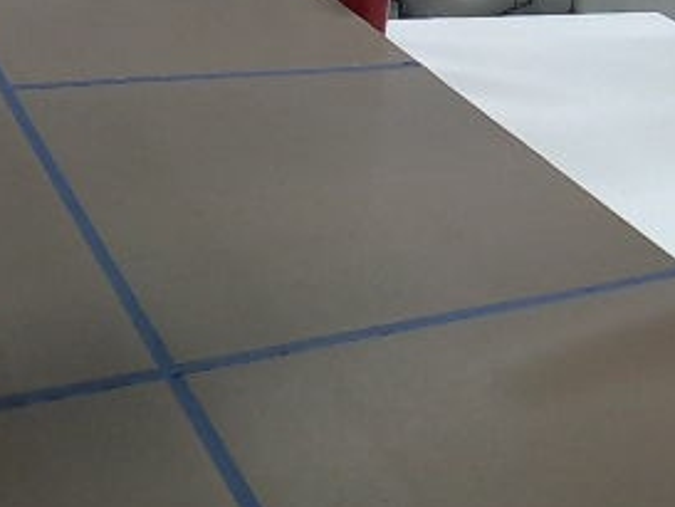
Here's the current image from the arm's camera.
front-most of the spot at pixel x=349, y=184, the spot at pixel x=179, y=369 ... the spot at pixel x=179, y=369
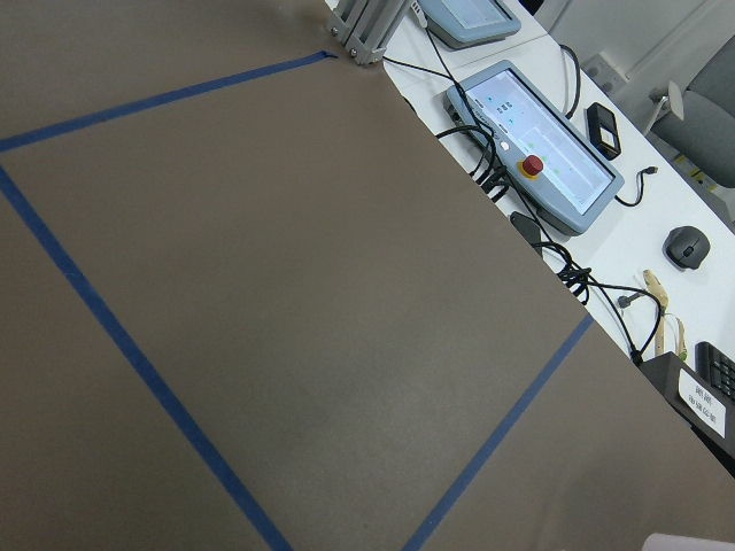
front-most of the spot at pixel x=370, y=207, the spot at pixel x=557, y=150 ... the spot at pixel x=370, y=207
